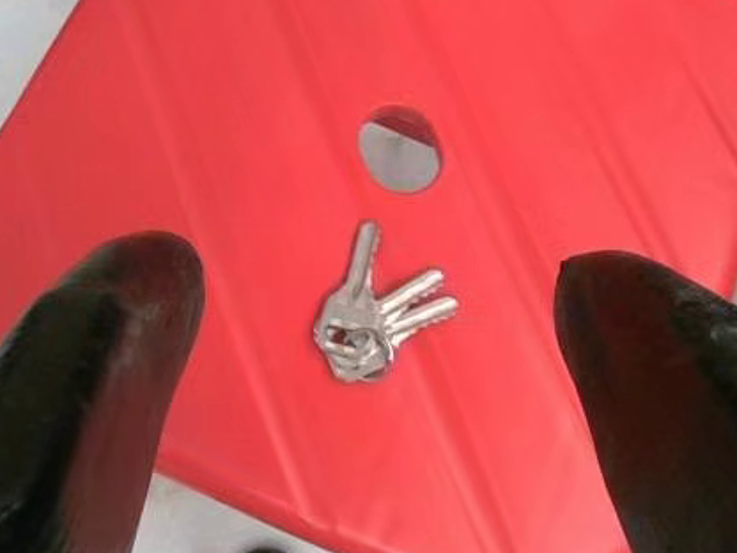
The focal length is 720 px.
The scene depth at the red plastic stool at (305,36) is 263 millimetres.
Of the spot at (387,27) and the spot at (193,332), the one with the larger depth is the spot at (387,27).
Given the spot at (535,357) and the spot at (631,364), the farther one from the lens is the spot at (535,357).
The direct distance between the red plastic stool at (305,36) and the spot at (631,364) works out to 214 millimetres.
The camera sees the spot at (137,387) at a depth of 73 millimetres.
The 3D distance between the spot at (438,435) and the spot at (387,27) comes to 151 millimetres.
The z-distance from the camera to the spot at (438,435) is 237 millimetres.
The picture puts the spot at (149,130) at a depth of 250 millimetres.
